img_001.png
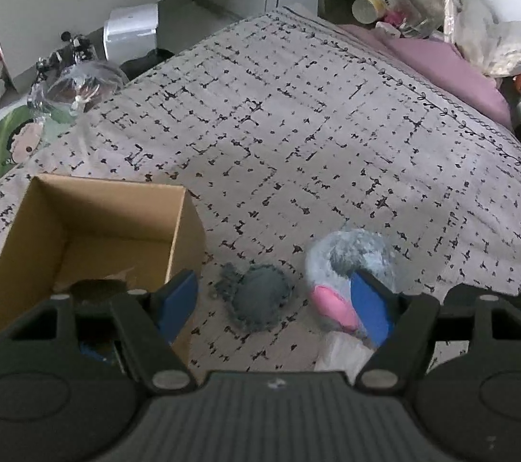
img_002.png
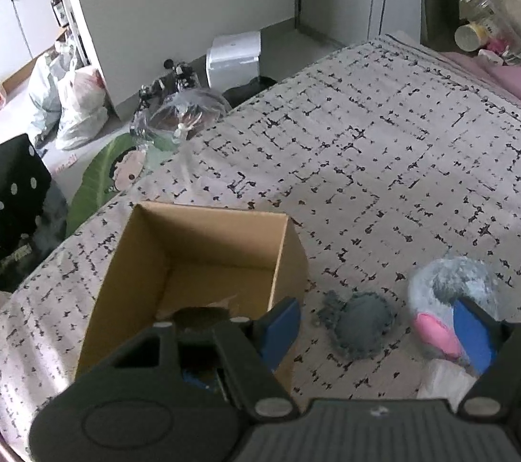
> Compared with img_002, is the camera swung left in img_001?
no
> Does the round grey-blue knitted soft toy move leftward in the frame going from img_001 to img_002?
no
